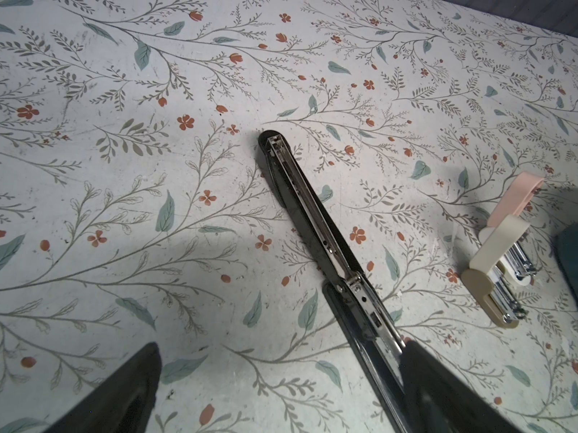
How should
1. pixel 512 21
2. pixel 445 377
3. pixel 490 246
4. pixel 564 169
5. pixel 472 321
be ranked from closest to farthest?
pixel 445 377 < pixel 490 246 < pixel 472 321 < pixel 564 169 < pixel 512 21

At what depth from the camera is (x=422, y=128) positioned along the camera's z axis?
318mm

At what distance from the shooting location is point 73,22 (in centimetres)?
24.4

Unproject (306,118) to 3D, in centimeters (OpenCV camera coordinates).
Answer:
(1.9, -10.3, 27.6)

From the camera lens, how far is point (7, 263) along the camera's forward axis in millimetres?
162

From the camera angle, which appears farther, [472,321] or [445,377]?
[472,321]

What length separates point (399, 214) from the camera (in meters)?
0.261

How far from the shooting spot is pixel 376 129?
0.298 m

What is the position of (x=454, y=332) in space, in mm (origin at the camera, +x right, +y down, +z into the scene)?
(153, 100, 230)

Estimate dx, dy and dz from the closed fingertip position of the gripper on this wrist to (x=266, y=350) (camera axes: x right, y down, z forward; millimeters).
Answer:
(-13, 45, 91)

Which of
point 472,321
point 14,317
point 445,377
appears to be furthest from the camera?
point 472,321

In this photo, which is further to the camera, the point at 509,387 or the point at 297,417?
the point at 509,387

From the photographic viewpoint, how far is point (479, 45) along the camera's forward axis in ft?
1.412

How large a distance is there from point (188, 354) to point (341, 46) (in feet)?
1.252

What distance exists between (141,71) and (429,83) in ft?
1.221

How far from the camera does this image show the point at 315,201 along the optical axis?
0.690ft

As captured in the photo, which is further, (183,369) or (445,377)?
(183,369)

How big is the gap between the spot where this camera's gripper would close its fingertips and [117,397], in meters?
0.052

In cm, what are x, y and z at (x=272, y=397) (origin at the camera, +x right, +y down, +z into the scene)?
(-1.2, 12.2, 17.5)

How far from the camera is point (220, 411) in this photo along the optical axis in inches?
6.48

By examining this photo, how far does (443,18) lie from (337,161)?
0.384 m

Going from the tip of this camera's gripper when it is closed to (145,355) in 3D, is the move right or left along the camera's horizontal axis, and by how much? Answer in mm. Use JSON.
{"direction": "left", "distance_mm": 46}

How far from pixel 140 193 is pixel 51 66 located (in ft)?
0.496

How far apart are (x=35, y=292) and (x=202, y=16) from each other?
1.034 feet

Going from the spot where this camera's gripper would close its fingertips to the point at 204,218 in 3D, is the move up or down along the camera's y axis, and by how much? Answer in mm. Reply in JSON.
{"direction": "up", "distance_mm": 50}

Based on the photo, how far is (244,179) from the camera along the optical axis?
23.1cm

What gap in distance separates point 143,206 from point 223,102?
13.1cm
